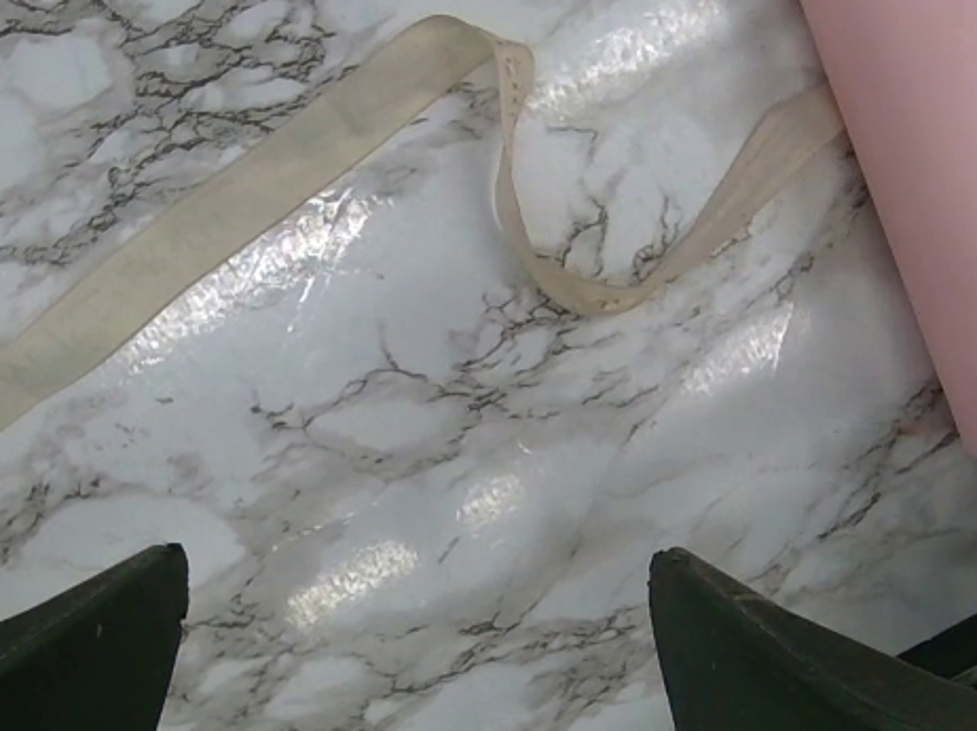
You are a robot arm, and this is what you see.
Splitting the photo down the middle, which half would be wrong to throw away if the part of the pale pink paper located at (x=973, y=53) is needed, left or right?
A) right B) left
A) right
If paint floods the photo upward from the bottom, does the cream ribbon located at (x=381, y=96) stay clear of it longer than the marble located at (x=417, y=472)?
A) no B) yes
B) yes
